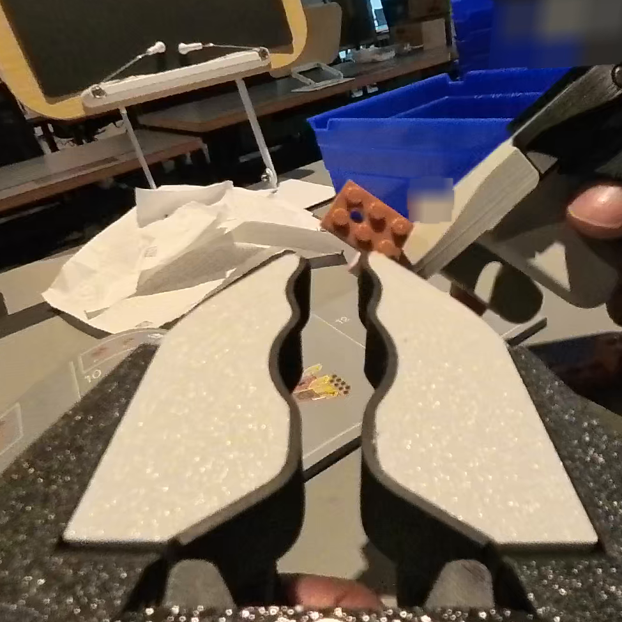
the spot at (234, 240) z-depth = 0.437 m
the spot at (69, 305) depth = 0.455 m
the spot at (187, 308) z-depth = 0.408 m
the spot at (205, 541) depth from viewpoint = 0.065 m
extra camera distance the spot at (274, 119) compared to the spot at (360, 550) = 1.745 m
